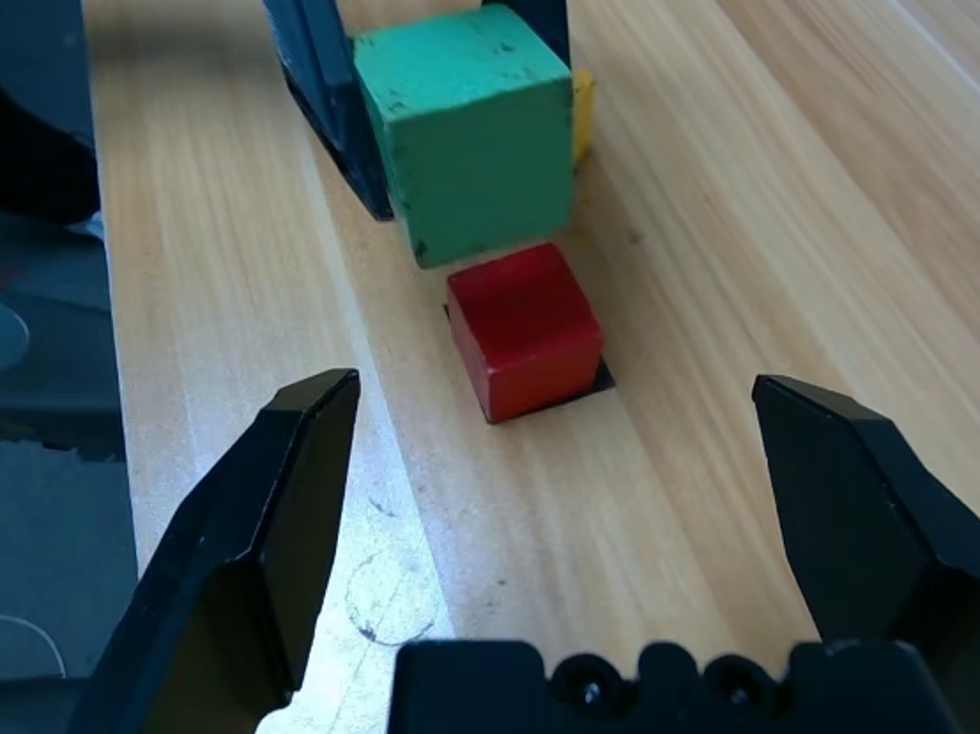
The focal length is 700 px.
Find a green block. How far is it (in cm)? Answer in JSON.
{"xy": [469, 98], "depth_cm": 14.1}
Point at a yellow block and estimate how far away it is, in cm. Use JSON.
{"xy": [588, 122], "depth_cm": 28.9}
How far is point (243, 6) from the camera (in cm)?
35.0
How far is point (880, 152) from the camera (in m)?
0.305
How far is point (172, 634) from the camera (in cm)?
7.0
